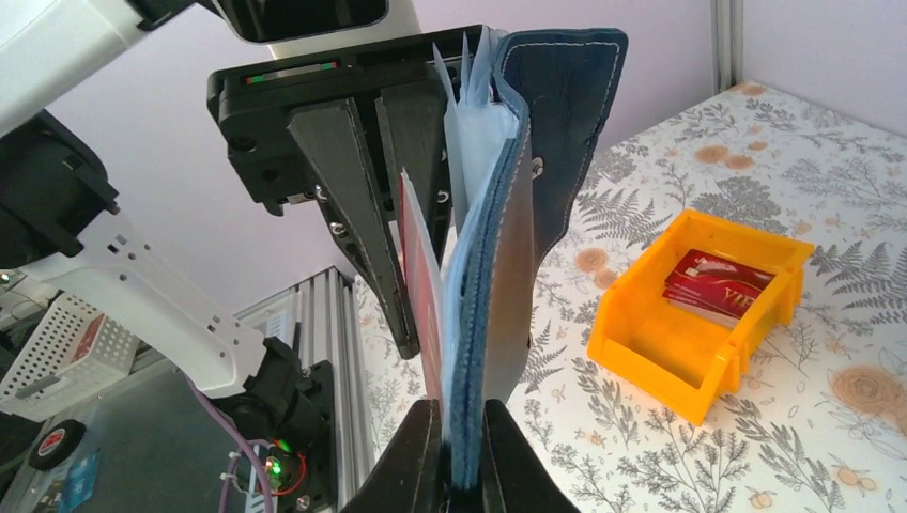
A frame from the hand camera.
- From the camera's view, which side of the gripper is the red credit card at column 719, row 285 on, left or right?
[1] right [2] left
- 1
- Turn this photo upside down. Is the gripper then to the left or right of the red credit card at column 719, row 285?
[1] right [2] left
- 1
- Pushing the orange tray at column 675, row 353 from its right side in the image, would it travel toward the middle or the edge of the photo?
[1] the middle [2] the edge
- 1
